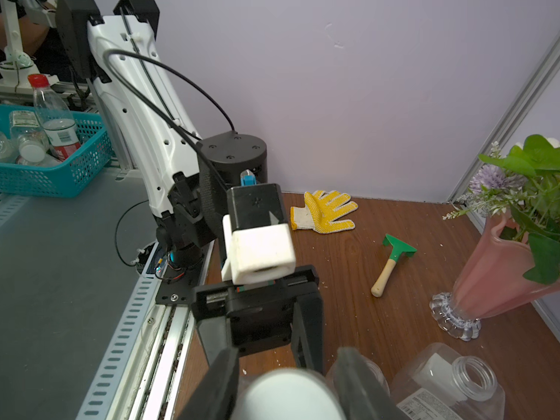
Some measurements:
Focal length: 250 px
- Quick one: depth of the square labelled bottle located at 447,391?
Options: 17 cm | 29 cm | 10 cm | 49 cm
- 29 cm
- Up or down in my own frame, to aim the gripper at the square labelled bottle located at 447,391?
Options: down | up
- down
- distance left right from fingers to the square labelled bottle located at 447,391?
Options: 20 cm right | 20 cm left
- 20 cm right
